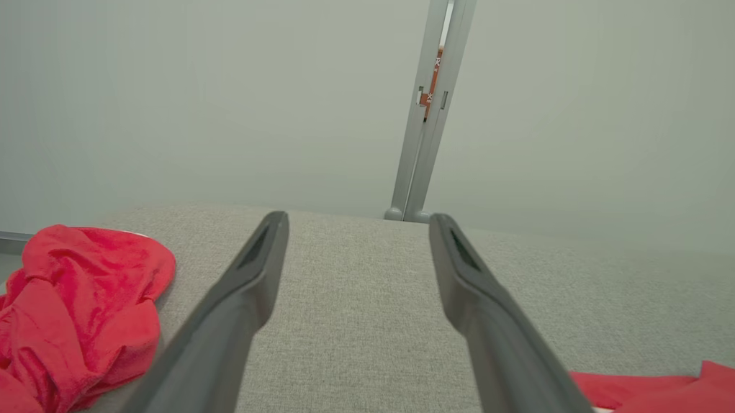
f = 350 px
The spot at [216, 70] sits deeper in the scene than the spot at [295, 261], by 29.2 cm.
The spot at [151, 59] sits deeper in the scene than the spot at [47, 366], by 45.7 cm.
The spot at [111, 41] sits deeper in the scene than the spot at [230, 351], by 54.0 cm.
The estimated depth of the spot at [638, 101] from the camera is 71.6 cm.
